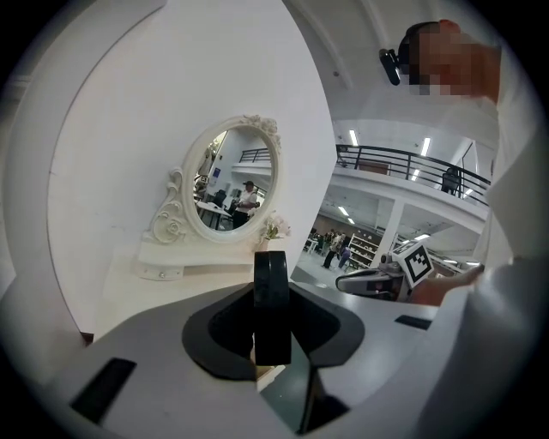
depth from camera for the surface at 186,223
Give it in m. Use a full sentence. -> Measured from the camera, the surface at 186,223 is 0.499 m away.
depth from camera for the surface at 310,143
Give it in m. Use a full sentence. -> Measured from the camera, the surface at 310,143 is 0.932 m away.
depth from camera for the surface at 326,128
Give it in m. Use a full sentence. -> Measured from the camera, the surface at 326,128 is 1.044 m away.
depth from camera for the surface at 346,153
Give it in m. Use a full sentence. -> Measured from the camera, the surface at 346,153 is 3.139 m away.
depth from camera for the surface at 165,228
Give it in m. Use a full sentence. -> Measured from the camera, the surface at 165,228 is 0.440 m away.
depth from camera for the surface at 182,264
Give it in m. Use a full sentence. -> Measured from the camera, the surface at 182,264 is 0.426 m away.
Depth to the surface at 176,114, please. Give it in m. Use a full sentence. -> From where the picture was taken, the surface at 176,114 is about 0.346 m away.
